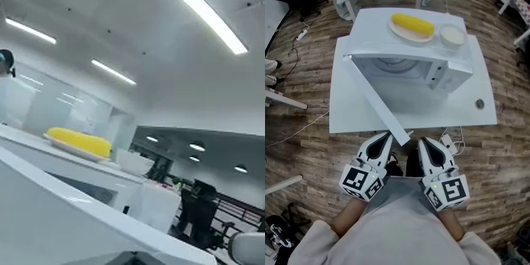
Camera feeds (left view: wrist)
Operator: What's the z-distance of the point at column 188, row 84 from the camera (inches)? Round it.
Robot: 186 in
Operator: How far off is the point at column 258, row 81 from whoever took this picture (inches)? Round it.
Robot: 127 in
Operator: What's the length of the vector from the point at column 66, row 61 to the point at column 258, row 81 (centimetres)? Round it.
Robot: 474 cm
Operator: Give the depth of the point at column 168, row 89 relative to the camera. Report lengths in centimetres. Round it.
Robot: 532 cm
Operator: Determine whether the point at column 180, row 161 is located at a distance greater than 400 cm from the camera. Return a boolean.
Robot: True
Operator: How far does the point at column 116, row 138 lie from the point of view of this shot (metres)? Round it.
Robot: 5.67 m
